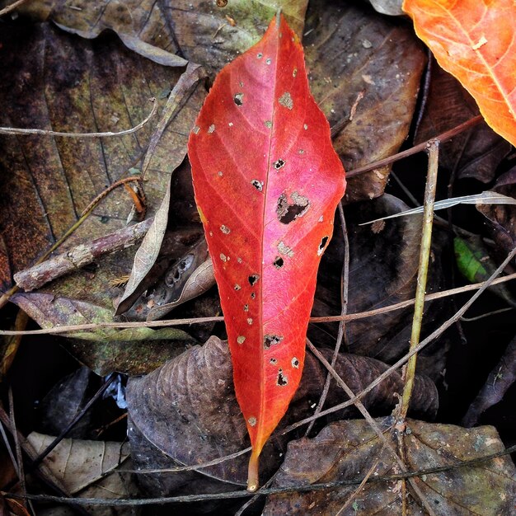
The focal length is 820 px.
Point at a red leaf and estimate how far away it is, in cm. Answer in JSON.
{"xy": [264, 218], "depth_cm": 19.9}
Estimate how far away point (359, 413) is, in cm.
22.5
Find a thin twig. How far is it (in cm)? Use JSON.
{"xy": [264, 490], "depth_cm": 21.0}
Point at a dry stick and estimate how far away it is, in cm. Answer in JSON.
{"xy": [419, 276], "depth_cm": 22.0}
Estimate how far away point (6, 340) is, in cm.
24.2
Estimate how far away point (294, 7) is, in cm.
23.1
